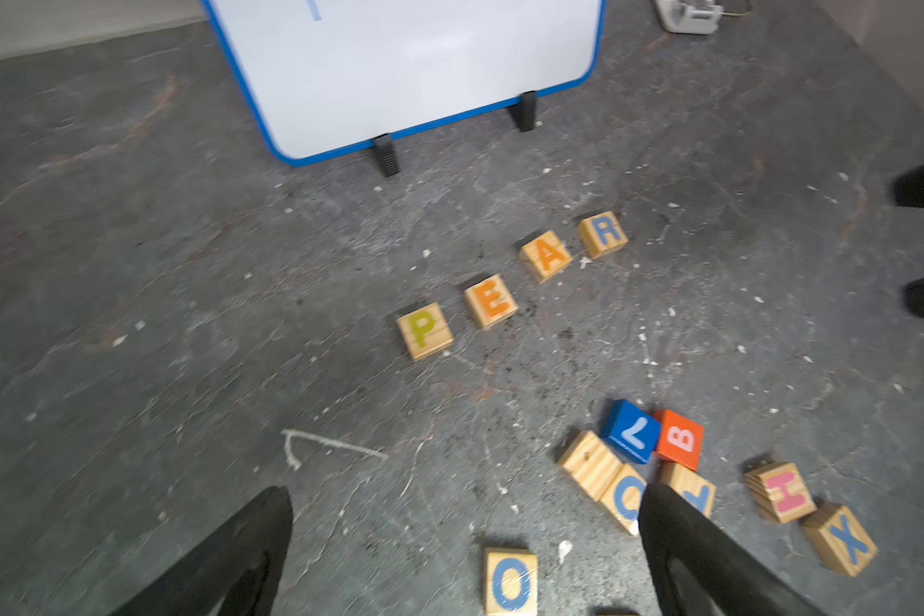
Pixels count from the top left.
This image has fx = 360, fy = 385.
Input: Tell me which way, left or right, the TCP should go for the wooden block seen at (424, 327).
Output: left
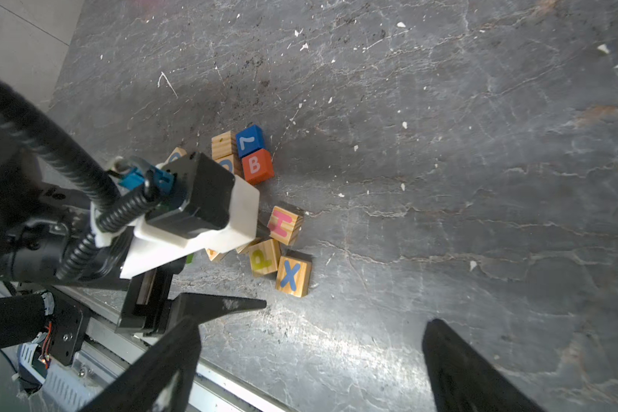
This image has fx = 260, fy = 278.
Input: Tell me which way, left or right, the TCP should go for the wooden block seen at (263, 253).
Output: left
